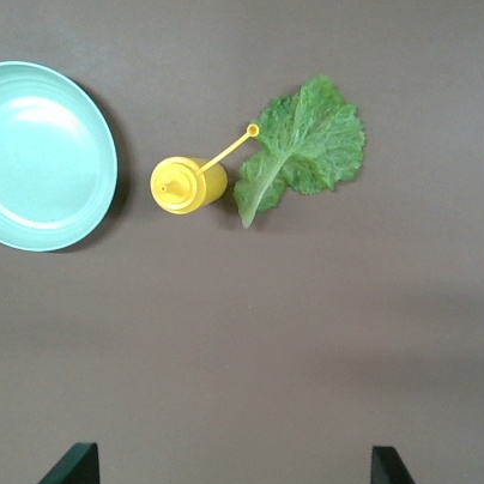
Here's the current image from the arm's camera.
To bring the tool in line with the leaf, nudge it right.
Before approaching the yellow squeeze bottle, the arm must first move six centimetres left and twelve centimetres up.
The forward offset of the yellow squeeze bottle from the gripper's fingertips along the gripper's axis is twenty-three centimetres.
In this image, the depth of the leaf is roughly forty-nine centimetres.
